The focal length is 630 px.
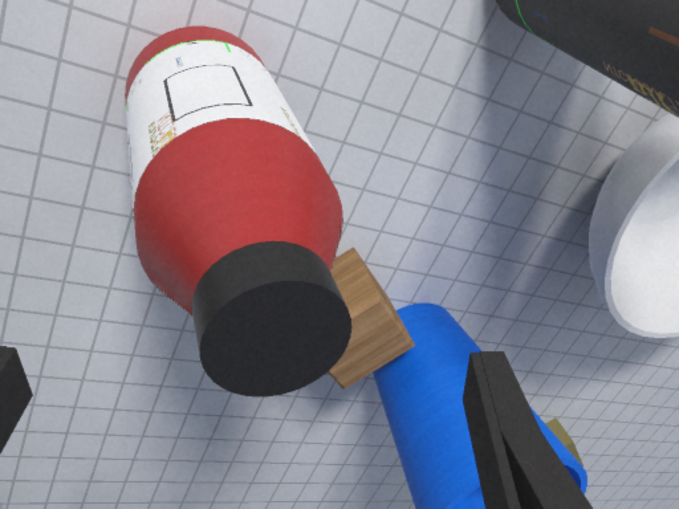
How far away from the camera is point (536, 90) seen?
0.256 metres

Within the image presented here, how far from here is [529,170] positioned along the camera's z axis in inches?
10.99

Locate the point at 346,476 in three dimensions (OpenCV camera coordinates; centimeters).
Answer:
(0.4, 13.1, 37.4)

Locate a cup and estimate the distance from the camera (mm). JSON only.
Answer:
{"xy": [438, 412], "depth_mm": 251}

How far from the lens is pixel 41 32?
19.2cm

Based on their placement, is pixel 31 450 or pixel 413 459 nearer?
pixel 413 459

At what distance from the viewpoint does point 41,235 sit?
0.229 metres

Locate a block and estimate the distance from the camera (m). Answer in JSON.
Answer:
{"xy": [368, 321], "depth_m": 0.251}

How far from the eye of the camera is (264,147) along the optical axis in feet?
0.453

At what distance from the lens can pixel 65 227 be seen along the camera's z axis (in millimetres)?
230

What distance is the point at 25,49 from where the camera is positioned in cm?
19.3

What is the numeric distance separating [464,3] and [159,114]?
124 millimetres

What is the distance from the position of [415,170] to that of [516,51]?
0.195 feet

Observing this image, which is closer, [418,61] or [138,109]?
[138,109]

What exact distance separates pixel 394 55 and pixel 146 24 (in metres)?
0.086

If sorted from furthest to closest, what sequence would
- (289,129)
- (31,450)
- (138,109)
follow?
(31,450) > (138,109) > (289,129)

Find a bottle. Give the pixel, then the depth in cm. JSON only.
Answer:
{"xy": [235, 212], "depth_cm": 12.9}

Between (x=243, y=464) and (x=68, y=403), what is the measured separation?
102mm

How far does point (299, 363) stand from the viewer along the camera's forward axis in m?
0.128

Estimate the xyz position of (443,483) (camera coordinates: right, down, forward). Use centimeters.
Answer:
(3.8, 8.4, 23.1)
